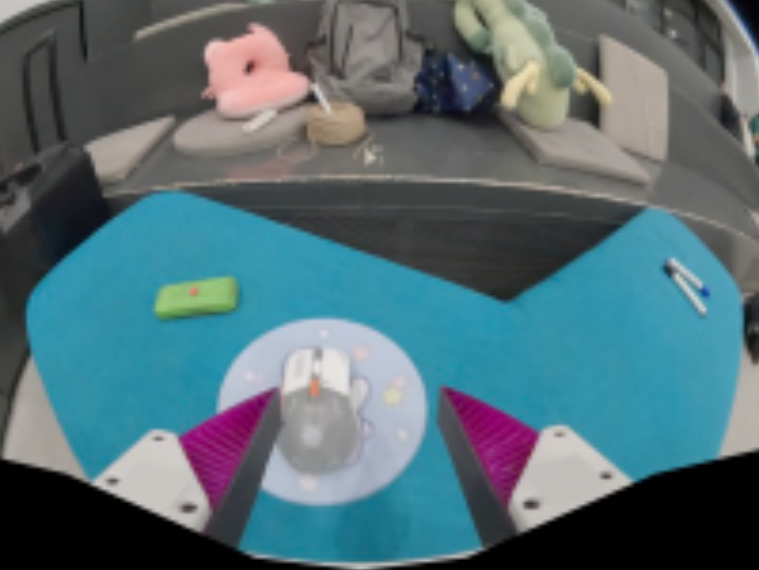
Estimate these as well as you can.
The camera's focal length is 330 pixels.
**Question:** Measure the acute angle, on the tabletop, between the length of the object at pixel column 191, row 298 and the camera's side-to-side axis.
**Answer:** 12°

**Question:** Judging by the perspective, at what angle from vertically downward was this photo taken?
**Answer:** 45°

